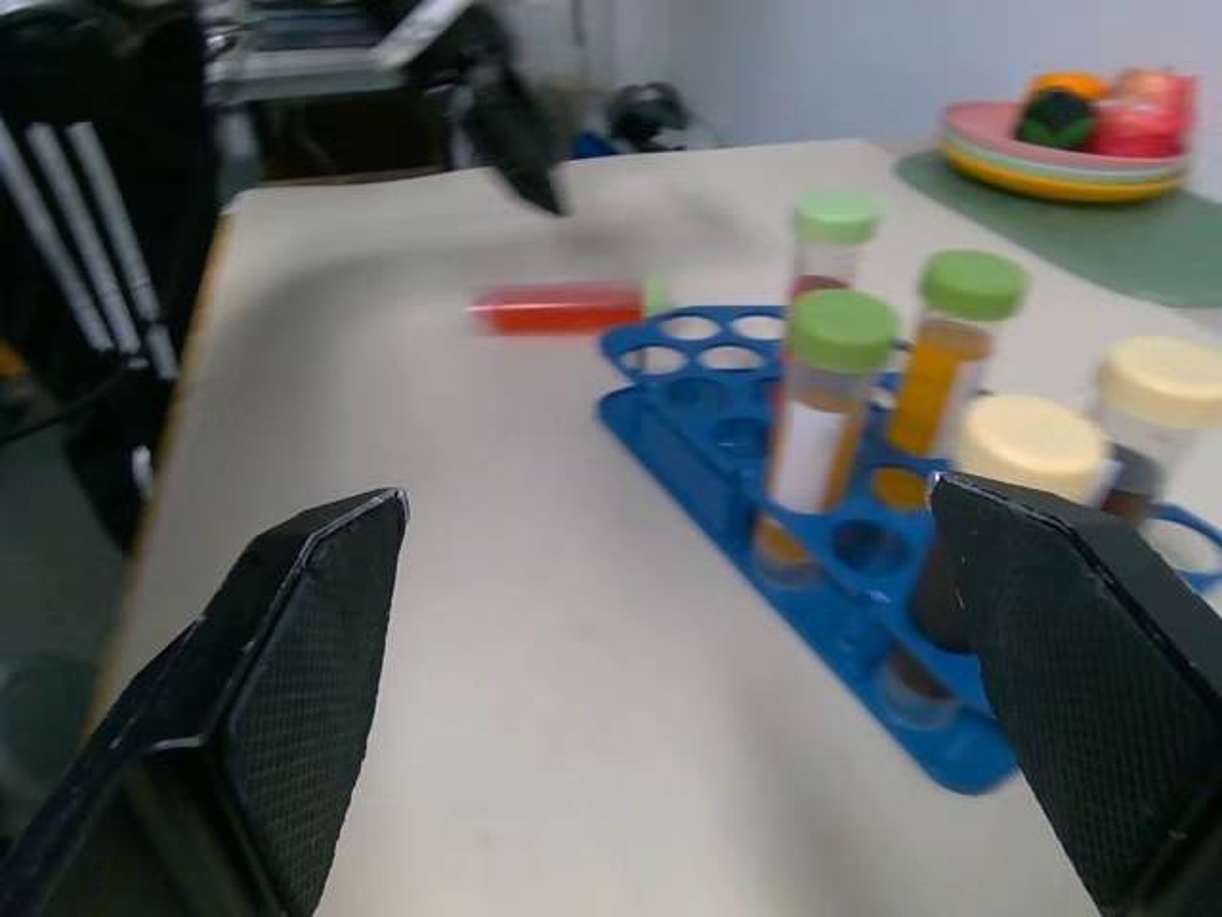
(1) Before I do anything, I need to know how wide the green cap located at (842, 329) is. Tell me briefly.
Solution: Looks like 3.4 cm.
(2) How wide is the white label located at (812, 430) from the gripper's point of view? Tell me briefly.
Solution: Roughly 1.8 cm.
